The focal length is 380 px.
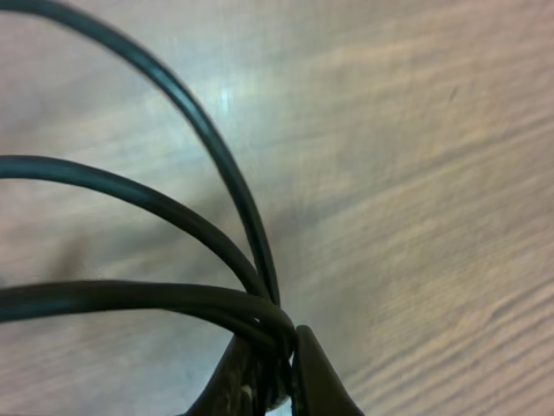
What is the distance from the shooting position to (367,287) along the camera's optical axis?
0.661ft

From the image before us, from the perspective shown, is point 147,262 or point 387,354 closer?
point 147,262

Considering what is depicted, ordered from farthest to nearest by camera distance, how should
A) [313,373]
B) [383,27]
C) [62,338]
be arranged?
[383,27], [62,338], [313,373]

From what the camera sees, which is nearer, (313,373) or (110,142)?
(313,373)

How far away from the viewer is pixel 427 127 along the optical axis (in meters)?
0.204

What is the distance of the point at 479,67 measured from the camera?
0.682 feet

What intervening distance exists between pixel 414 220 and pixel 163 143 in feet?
0.453

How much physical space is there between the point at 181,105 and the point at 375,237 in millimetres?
120

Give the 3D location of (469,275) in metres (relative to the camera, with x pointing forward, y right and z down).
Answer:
(0.212, 0.111, 0.039)

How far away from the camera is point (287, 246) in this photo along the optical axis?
194 millimetres

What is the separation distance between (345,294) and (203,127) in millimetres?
113

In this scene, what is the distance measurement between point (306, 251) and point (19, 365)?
14.5cm

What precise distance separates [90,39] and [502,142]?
0.224 metres

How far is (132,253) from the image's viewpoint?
181 millimetres

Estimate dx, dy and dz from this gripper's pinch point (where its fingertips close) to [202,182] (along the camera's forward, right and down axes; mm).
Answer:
(90, -39, -47)

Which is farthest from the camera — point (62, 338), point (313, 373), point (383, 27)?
point (383, 27)

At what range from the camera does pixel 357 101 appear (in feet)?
0.645

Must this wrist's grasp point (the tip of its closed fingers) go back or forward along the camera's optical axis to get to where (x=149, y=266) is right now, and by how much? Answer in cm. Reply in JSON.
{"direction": "forward", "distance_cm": 8.8}

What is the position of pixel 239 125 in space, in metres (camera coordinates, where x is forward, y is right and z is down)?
(0.187, -0.019, -0.041)

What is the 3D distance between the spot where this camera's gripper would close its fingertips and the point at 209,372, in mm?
113

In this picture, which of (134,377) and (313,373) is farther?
(134,377)

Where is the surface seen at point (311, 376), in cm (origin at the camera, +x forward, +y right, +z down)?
(6.6, 0.6, 3.0)

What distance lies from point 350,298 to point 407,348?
0.046m

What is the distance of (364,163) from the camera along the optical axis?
19.9 cm

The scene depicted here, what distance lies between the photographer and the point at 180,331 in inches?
7.33

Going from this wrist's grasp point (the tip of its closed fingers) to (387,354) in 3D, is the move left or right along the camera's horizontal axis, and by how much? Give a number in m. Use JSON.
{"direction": "right", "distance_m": 0.059}

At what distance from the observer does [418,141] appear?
203 mm
